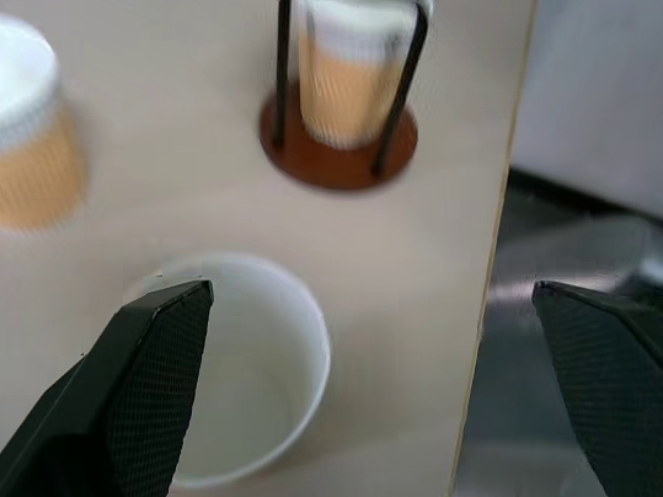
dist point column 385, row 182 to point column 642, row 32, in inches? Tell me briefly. Looks like 32.0 in.
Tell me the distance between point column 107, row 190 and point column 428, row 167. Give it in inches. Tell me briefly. Approximately 8.2 in.
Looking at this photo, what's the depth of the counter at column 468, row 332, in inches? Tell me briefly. Roughly 11.0 in from the viewpoint.
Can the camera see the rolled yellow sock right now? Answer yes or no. no
